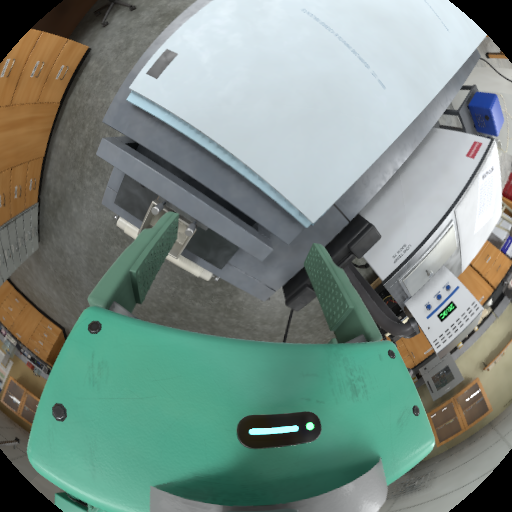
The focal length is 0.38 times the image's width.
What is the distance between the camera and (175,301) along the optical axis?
1.834m

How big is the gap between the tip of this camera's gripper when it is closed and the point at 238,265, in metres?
0.495

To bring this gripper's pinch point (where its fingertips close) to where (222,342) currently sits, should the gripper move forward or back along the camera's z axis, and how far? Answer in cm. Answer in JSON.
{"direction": "back", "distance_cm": 10.0}

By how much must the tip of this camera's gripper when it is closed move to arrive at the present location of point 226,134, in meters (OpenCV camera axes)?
(-0.042, -0.193, 0.133)

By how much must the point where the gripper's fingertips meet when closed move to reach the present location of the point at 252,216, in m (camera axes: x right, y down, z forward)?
(0.000, -0.071, 0.255)

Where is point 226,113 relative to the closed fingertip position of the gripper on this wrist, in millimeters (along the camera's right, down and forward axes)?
(-41, -225, 112)

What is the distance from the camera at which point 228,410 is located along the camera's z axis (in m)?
0.031

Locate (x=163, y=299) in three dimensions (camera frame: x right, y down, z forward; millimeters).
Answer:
(-961, 452, 1814)

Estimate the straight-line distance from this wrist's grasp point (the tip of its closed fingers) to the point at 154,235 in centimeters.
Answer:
6.9

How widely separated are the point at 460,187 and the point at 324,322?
2.099 metres

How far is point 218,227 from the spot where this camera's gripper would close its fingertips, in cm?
29.4

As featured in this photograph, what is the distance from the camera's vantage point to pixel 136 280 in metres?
0.074

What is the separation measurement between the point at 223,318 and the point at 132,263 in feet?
6.780

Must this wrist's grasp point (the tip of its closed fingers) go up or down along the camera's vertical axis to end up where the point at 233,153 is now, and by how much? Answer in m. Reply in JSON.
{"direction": "up", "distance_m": 0.164}

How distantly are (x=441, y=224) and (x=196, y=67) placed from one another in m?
0.760

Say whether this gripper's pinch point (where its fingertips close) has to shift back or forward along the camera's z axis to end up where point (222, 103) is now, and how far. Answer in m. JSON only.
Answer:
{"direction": "forward", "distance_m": 0.101}

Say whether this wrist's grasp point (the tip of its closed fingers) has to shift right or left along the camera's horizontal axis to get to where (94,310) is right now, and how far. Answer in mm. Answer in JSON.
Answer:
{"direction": "left", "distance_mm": 36}

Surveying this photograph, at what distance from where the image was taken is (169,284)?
170.6cm

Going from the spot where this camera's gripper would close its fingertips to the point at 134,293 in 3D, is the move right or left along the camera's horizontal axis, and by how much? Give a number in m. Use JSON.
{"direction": "left", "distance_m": 0.050}

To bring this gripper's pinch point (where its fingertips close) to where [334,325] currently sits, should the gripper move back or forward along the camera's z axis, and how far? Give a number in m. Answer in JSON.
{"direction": "back", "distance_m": 0.045}
